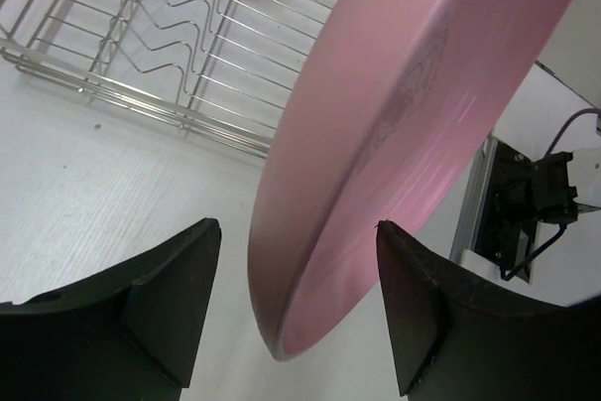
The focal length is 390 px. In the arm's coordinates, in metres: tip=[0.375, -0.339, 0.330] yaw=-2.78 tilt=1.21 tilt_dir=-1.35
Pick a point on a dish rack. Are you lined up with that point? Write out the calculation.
Dish rack: at (117, 25)
Going straight down, the gripper lands at: (204, 279)
Error right in the image: about -0.128 m
Error up in the image: about 0.290 m
Image right, in the arm's axes = (cos(yaw), sin(yaw)) = (cos(-2.78), sin(-2.78)) = (-0.935, -0.354)
Image up, in the arm's axes = (-sin(yaw), cos(yaw)) = (0.354, -0.935)
Move = error right * image right + error up * image up = -0.128 * (-0.935, -0.354) + 0.290 * (0.354, -0.935) = (0.222, -0.226) m
Goal = tip + move = (0.375, -0.339) + (0.222, -0.226) = (0.597, -0.565) m
Length of the move = sqrt(0.222^2 + (-0.226)^2) = 0.317 m
Lined up (within 0.02 m)? 0.317 >= 0.02, so no
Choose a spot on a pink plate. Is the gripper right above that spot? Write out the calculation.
Pink plate: at (466, 28)
Going straight down, the gripper lands at: (204, 279)
Error right in the image: about 0.063 m
Error up in the image: about 0.084 m
Image right, in the arm's axes = (cos(yaw), sin(yaw)) = (cos(-2.78), sin(-2.78)) = (-0.935, -0.354)
Image up, in the arm's axes = (-sin(yaw), cos(yaw)) = (0.354, -0.935)
Move = error right * image right + error up * image up = 0.063 * (-0.935, -0.354) + 0.084 * (0.354, -0.935) = (-0.029, -0.101) m
Goal = tip + move = (0.375, -0.339) + (-0.029, -0.101) = (0.346, -0.440) m
Length of the move = sqrt((-0.029)^2 + (-0.101)^2) = 0.105 m
Lined up (within 0.02 m)? 0.105 >= 0.02, so no
